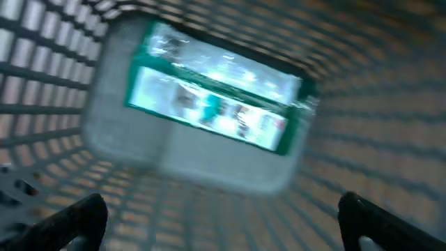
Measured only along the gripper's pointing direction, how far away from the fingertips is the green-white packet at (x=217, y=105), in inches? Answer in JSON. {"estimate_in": 11}
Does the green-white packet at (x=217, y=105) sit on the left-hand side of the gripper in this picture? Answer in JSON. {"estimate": true}
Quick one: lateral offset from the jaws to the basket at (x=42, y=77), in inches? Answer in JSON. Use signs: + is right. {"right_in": -8}
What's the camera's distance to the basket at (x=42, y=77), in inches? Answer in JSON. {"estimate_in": 9}
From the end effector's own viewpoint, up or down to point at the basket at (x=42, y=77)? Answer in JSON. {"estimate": "up"}
